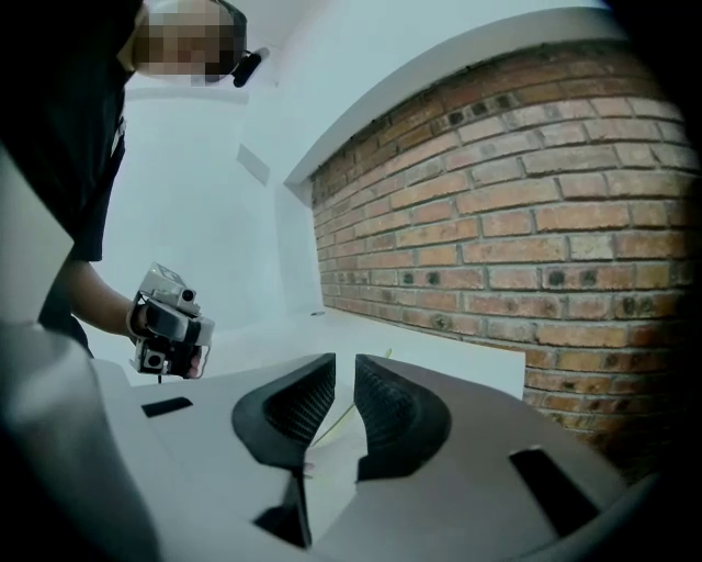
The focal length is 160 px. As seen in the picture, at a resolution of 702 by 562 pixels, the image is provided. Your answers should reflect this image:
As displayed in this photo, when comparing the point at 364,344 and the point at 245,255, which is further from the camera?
the point at 245,255

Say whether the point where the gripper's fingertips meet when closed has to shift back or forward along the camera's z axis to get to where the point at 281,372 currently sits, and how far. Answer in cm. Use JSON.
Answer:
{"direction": "back", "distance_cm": 2.9}

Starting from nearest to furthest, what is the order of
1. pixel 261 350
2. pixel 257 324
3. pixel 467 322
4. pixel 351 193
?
pixel 467 322, pixel 261 350, pixel 351 193, pixel 257 324

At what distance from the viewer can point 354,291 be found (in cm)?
68.5

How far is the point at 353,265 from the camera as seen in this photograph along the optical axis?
67.1cm

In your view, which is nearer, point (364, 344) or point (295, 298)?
point (364, 344)

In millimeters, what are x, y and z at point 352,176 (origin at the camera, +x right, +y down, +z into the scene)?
(9, -411, 604)

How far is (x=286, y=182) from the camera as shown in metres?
0.77

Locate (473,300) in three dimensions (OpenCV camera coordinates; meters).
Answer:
(0.302, 0.053, 0.353)

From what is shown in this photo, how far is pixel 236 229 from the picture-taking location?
74.7 cm

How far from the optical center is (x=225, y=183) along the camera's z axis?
701 millimetres

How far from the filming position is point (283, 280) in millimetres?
797

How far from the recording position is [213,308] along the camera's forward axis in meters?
0.67

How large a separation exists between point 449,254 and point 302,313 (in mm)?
711

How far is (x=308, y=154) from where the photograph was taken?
570 mm

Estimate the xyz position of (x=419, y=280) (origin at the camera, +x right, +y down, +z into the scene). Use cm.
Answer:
(20.1, 0.5, 46.2)

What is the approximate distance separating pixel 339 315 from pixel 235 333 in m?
0.47

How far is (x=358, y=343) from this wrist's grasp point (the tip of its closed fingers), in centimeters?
37.2

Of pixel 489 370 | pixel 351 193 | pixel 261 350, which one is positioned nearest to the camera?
pixel 489 370

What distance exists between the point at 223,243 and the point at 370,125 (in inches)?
33.32

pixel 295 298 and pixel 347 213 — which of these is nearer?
pixel 347 213

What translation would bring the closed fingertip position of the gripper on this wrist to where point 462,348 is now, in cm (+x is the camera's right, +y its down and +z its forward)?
(27.2, 11.3, 22.7)

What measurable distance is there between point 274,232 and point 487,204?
2.755ft

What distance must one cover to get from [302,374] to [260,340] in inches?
22.17

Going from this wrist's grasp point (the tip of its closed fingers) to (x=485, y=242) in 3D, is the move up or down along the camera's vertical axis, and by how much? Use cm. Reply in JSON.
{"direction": "up", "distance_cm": 13.7}

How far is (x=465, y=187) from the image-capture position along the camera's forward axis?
0.33 m

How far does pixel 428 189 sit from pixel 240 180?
0.94 m
